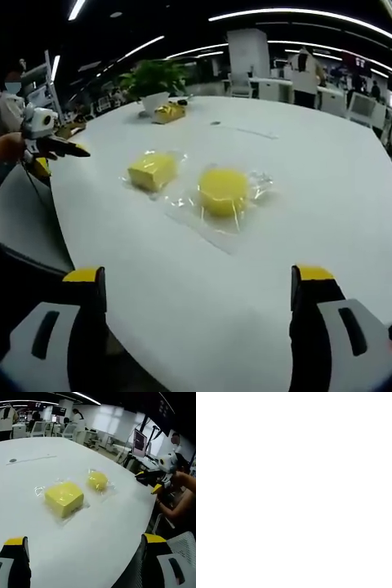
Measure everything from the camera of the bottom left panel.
camera to the round block at (97, 480) distance pls 36.5cm
Estimate the square block at (63, 498)'s real width, not how big it looks in the image. 10.3cm
Please report the distance between the lens and the white table at (2, 500). 21.6cm
What's the distance between the white table at (2, 500) and the round block at (97, 480)? 32.6cm
